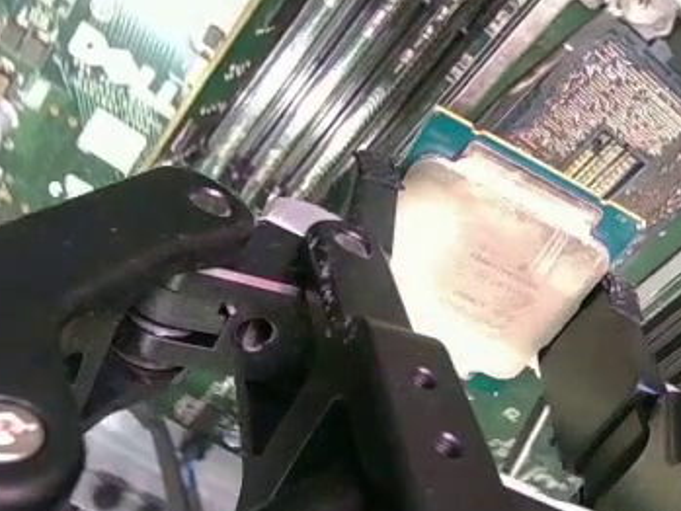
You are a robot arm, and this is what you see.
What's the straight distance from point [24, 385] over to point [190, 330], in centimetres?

Straight-line distance, point [24, 385] to point [190, 330]: 3.6 cm.

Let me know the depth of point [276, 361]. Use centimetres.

The camera is separated from point [276, 361] by 10.7 cm.

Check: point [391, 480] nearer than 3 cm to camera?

no

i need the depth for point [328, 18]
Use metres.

In this image, the depth of point [328, 18] is roughly 0.170 m.

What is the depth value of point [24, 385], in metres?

From where the picture was taken, point [24, 385] is about 0.067 m away.

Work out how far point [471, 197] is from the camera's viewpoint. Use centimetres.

From the lens, point [471, 197] is about 13.6 cm away.

